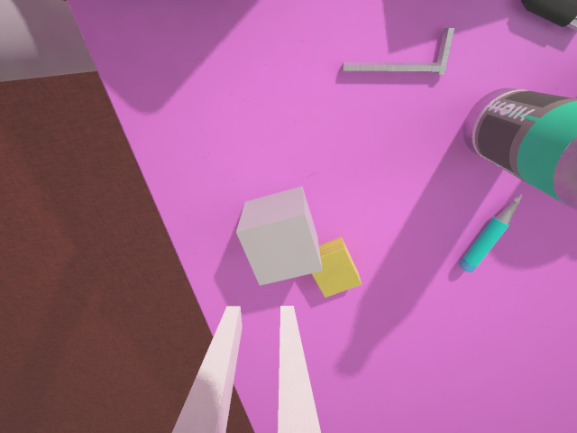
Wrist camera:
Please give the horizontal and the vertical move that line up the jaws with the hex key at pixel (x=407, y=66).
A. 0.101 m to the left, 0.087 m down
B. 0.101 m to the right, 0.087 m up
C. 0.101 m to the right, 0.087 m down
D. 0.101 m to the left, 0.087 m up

B

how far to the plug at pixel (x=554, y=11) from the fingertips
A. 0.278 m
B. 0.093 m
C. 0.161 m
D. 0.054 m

A

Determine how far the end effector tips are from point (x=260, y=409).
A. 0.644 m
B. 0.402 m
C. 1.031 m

B

